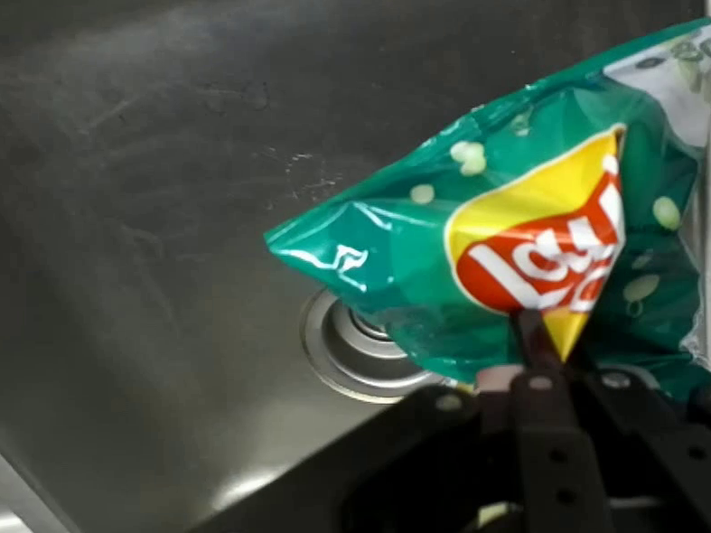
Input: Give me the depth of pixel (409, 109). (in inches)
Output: 14.4
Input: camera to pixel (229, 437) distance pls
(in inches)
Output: 20.4
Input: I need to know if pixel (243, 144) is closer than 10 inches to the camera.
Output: No
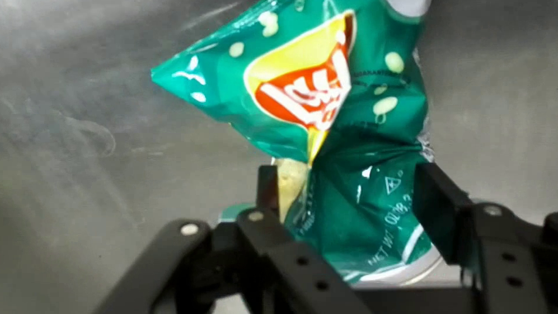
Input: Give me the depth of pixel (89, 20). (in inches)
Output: 7.6
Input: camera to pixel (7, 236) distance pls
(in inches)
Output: 9.0
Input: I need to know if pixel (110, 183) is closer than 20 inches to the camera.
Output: Yes
